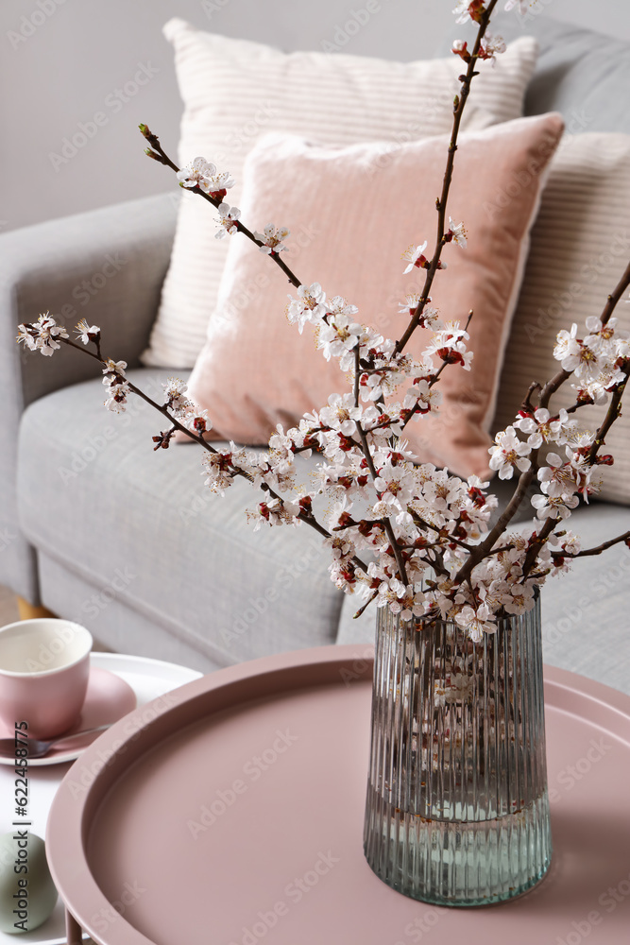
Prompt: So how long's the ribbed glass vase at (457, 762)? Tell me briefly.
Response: Roughly 0.21 m at its longest.

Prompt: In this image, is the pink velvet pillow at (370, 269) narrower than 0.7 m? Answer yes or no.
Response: yes

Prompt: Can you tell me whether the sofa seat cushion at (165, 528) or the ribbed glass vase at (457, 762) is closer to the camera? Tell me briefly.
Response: the ribbed glass vase

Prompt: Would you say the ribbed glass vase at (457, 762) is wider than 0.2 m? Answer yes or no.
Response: no

